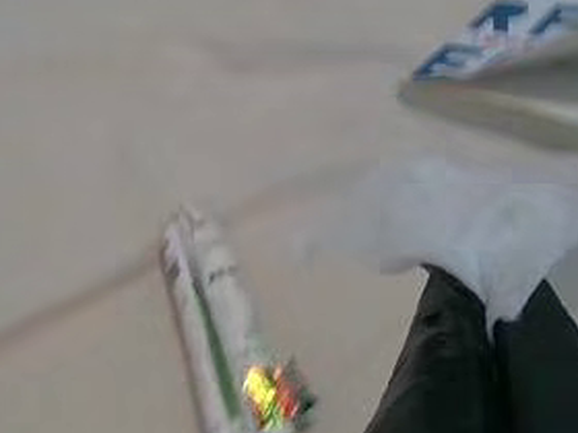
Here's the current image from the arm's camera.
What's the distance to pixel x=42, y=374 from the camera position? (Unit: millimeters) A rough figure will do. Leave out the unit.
308
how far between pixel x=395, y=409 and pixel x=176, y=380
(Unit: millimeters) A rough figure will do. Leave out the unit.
231
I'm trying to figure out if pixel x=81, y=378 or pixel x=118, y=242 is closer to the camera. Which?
pixel x=81, y=378
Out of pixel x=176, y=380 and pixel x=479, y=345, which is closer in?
pixel x=479, y=345
